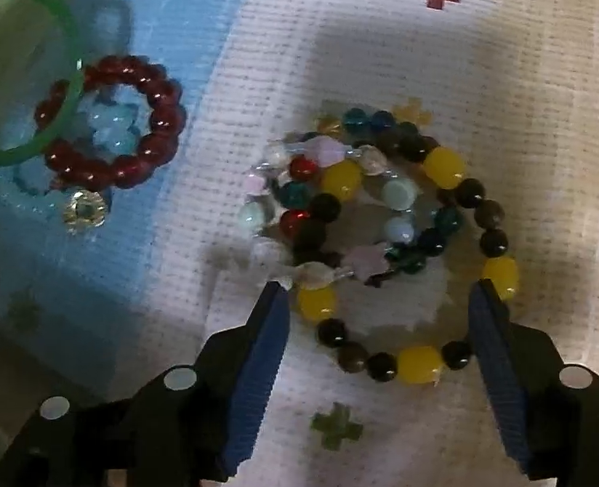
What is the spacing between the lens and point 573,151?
14.2 cm

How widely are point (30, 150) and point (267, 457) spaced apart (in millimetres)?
149

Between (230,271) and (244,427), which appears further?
(230,271)

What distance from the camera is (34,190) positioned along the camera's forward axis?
0.598ft

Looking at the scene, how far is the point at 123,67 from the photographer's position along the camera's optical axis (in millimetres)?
183

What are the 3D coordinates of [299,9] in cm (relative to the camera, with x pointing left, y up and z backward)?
(0.3, 9.9, -17.3)

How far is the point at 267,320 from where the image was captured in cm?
10.8

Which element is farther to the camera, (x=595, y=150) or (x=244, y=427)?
(x=595, y=150)

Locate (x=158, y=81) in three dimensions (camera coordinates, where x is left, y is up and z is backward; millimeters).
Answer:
(64, 68, -180)

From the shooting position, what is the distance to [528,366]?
0.267 ft

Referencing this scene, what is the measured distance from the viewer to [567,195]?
140 mm

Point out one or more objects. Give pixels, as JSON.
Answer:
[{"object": "dark red bead bracelet", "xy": [146, 147]}, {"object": "clear round bead", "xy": [35, 202]}]

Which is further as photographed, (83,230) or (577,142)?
(83,230)

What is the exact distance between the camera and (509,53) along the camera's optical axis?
0.500 ft

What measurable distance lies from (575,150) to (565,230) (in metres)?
0.033

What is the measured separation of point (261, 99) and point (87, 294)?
4.18 inches

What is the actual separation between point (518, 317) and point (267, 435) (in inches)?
3.68

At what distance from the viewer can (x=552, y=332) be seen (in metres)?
0.133
